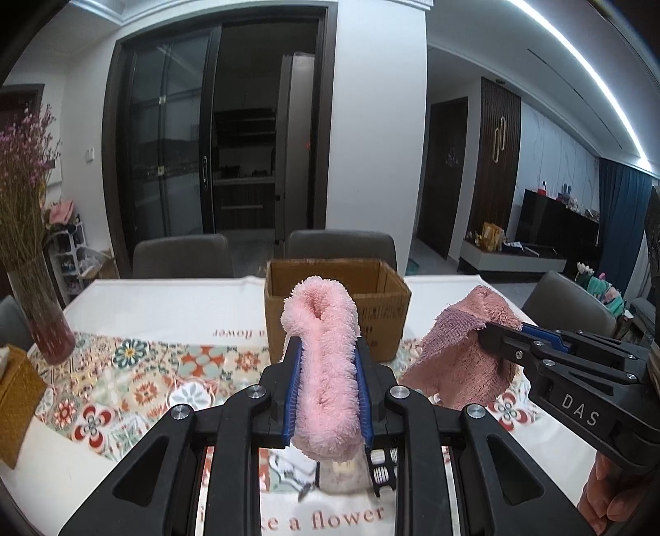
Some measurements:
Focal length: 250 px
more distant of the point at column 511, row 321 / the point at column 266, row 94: the point at column 266, row 94
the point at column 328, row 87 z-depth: 1.16m
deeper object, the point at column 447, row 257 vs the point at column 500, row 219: the point at column 447, row 257
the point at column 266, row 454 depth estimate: 0.29m
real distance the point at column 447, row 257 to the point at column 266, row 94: 3.27m
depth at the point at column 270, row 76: 2.57m
